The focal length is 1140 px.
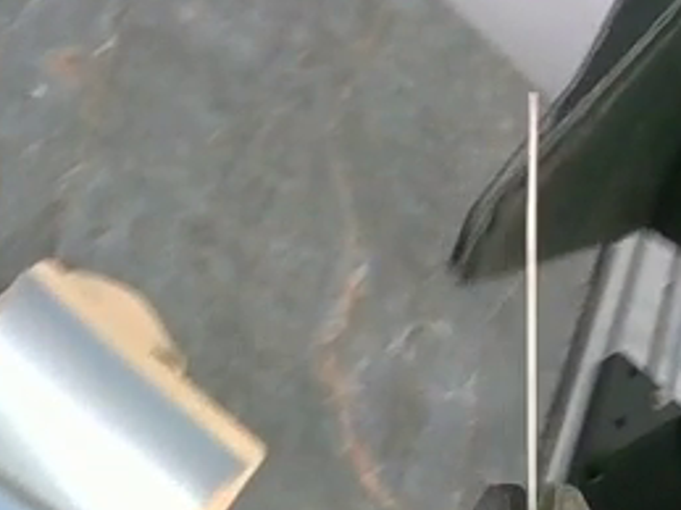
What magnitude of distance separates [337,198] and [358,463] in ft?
0.45

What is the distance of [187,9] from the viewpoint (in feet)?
1.83

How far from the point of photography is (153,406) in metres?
0.40

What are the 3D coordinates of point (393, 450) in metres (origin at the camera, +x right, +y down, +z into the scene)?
(0.023, 0.083, 0.480)

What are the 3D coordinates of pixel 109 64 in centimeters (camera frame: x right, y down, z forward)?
(-9.3, -7.8, 51.1)

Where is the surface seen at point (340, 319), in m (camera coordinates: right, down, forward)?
(0.002, 0.029, 0.506)

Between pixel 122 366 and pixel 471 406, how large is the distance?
18.2 cm

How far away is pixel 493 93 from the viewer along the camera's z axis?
67.6cm

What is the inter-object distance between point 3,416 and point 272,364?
119mm

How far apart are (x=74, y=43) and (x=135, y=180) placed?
0.07 m

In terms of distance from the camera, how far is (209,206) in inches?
19.60

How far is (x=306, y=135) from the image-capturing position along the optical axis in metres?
0.56

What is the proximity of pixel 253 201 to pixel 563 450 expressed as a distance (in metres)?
0.19

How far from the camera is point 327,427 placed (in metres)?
0.47

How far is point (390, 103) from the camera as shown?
612 mm

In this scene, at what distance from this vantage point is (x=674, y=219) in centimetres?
25.6

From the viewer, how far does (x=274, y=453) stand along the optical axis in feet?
1.46
